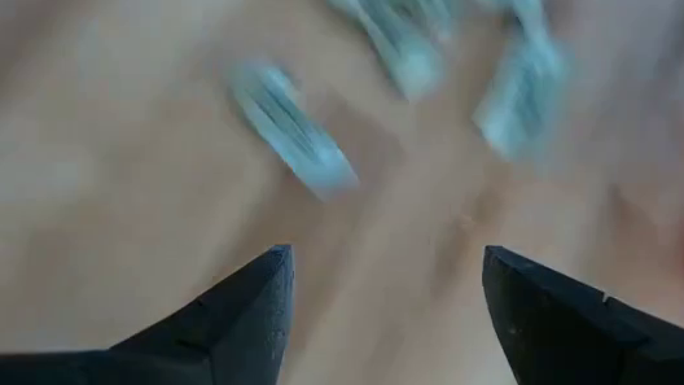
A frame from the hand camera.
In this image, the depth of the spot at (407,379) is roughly 16.3 centimetres.
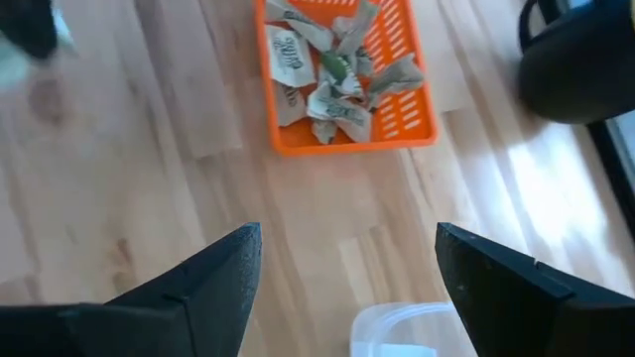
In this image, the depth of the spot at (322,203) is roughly 24.2 centimetres.
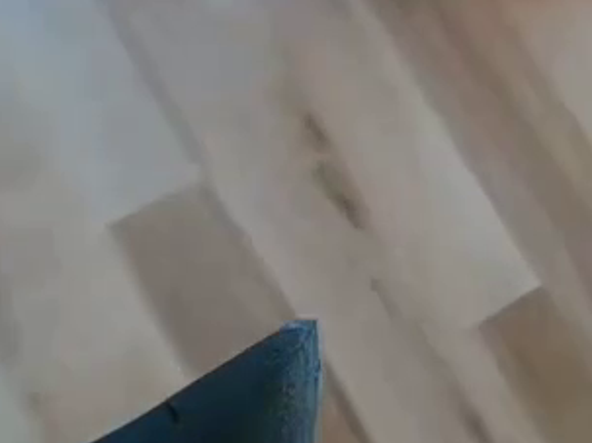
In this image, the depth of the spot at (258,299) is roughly 24.1 centimetres.
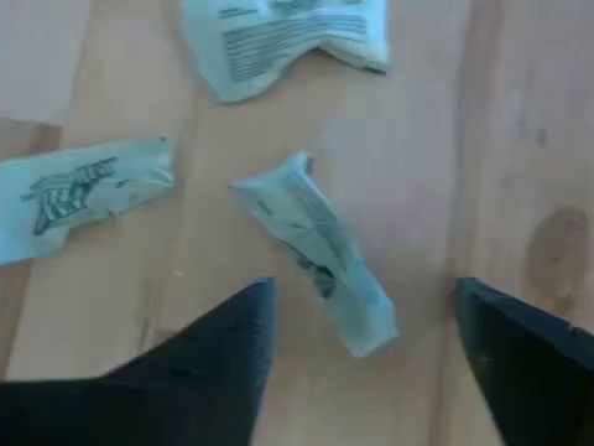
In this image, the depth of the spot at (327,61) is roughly 12.0 centimetres.
